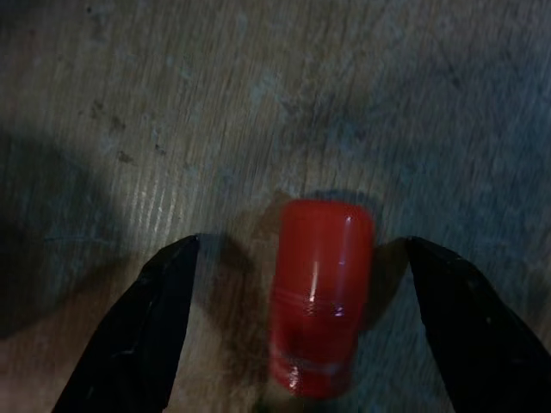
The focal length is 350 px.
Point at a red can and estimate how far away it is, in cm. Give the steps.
Position in the image: (320, 286)
Edges: (304, 395), (332, 201)
Size in pixels = sqrt((332 - 304)^2 + (395 - 201)^2) = 196 px
Actual size ≈ 5.3 cm
Distance from the camera = focal length * actual size / size in pixels = 350 * 5.3 / 196 = 9.5 cm
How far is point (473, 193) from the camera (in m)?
0.11
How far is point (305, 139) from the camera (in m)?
0.11
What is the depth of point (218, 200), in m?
0.12
